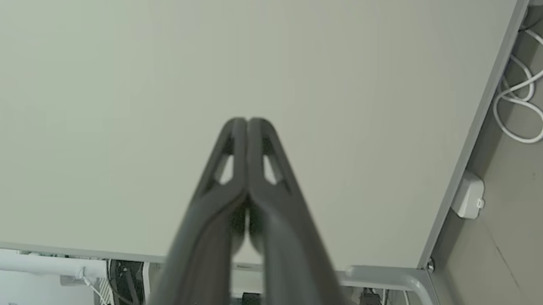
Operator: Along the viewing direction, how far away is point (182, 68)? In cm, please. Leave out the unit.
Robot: 74.5
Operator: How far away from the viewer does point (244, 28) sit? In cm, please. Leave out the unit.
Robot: 70.5
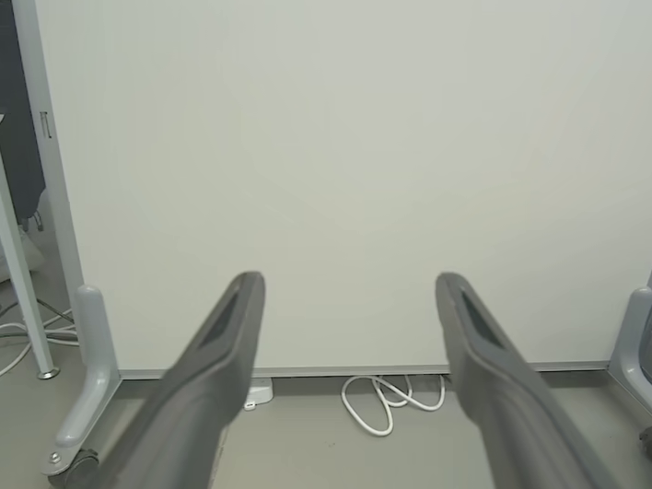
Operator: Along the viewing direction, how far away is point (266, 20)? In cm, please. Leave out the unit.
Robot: 60.4
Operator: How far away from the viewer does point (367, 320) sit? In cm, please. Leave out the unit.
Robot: 78.3
